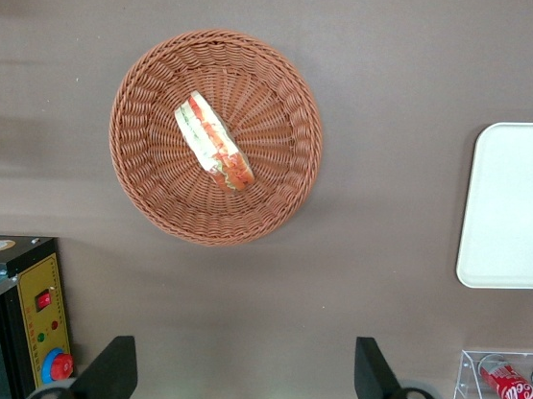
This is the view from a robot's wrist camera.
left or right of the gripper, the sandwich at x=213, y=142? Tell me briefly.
Easy: left.
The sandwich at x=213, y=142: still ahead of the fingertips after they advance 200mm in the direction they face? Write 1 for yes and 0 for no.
1
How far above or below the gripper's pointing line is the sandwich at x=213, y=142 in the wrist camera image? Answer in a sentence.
Go 102mm up.
